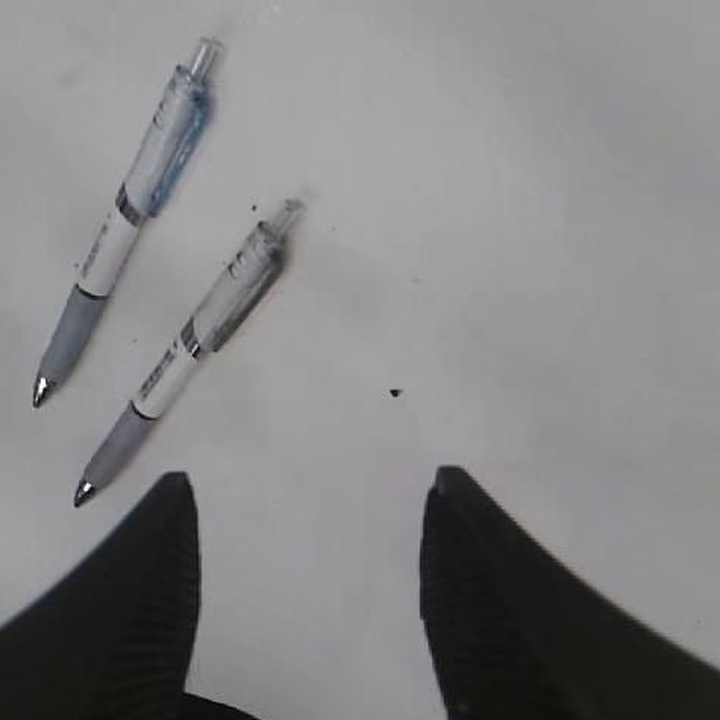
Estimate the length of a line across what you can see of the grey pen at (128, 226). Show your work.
Real size ≈ 14.7 cm
Opposite edges: (49, 396), (216, 41)
Size in the image = √((216 − 49)² + (396 − 41)²) = 392 px
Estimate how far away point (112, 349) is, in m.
0.278
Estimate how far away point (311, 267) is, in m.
0.245
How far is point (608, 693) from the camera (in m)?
0.063
